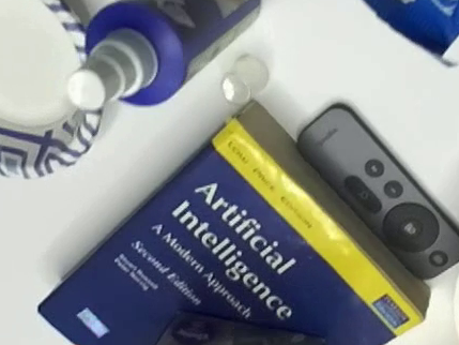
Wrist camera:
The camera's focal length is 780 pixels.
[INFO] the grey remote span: 138 millimeters
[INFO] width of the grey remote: 46 millimeters
